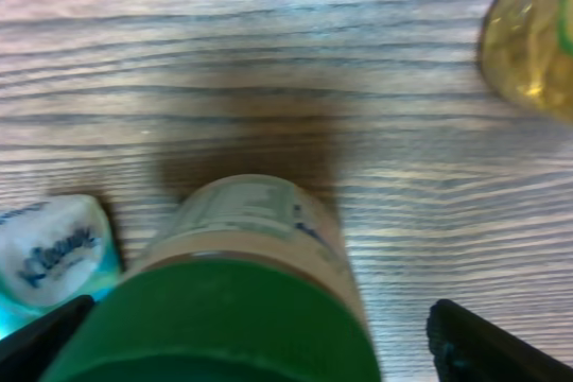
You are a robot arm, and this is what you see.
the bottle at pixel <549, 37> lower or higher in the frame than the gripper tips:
Higher.
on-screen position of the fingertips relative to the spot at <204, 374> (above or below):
Above.
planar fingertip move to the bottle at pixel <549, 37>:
3 inches right and 3 inches up.
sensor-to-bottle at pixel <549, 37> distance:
3 inches.
